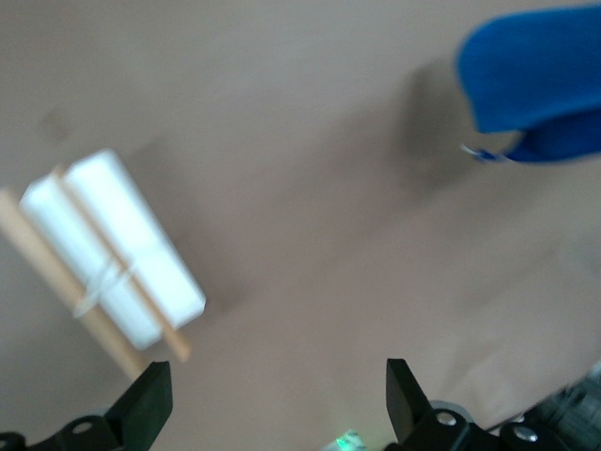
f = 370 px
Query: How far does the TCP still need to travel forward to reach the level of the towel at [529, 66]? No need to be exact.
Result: roughly 22 centimetres
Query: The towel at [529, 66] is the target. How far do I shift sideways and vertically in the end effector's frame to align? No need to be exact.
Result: right: 24 centimetres, up: 21 centimetres
